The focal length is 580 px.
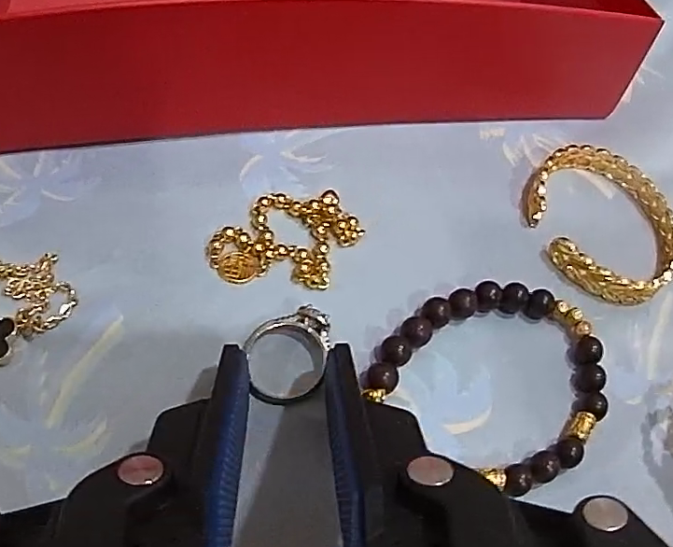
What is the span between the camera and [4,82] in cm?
13.1

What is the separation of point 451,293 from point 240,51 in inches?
3.43

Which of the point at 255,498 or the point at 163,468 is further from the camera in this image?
the point at 255,498

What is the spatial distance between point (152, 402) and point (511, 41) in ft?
0.483

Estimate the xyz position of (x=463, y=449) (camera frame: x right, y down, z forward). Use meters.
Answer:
(0.031, 0.042, 0.131)

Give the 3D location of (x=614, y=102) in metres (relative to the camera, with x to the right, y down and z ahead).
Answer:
(0.112, -0.065, 0.203)

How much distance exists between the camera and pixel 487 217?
17.1cm

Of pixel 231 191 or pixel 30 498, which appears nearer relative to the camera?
pixel 30 498

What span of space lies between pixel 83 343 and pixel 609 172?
18.0 centimetres

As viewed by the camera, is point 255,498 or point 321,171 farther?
point 321,171

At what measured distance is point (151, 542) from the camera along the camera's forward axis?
0.069 metres

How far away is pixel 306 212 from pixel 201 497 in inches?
3.76

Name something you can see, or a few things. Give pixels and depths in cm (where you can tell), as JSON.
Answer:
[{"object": "gold chain", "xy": [286, 241]}, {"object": "dark bead bracelet", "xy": [491, 381]}, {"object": "gold cuff", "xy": [608, 231], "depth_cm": 17.7}, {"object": "silver ring", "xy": [286, 364]}, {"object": "red box", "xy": [286, 73], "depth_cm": 15.7}]

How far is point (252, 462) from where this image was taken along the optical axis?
0.122 m

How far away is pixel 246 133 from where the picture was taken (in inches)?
6.83

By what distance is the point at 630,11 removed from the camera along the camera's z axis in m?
0.184

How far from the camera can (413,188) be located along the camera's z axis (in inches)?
6.78

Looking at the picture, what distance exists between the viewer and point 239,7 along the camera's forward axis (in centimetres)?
13.3
